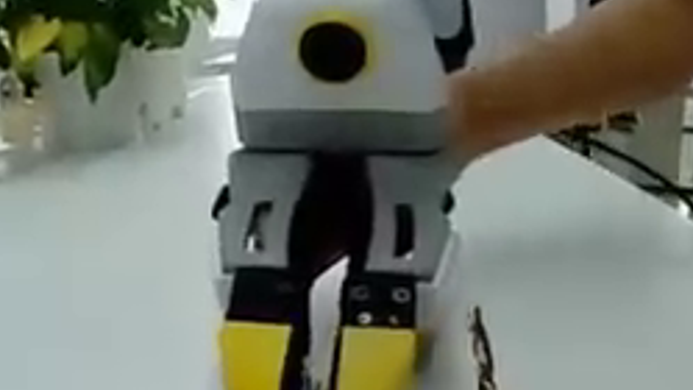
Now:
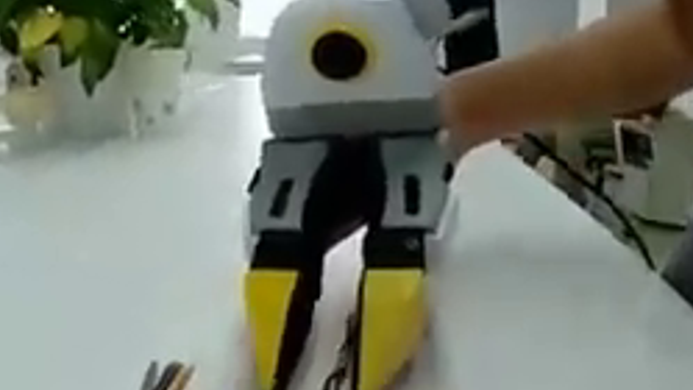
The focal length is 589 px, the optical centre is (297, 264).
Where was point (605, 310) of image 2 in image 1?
[686, 279]
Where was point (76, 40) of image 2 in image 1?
[77, 45]
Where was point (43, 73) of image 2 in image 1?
[39, 84]
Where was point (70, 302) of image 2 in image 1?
[138, 327]
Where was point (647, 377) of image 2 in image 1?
out of view
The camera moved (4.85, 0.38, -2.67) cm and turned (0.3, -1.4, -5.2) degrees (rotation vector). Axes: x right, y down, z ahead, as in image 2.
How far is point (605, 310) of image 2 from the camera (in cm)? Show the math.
Match in image 1: (686, 279)
Lens distortion: too large to triangulate
Estimated depth ≈ 29.7 cm
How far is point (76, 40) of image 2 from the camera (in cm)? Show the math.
Match in image 1: (77, 45)
Lens distortion: too large to triangulate
Estimated depth ≈ 60.9 cm
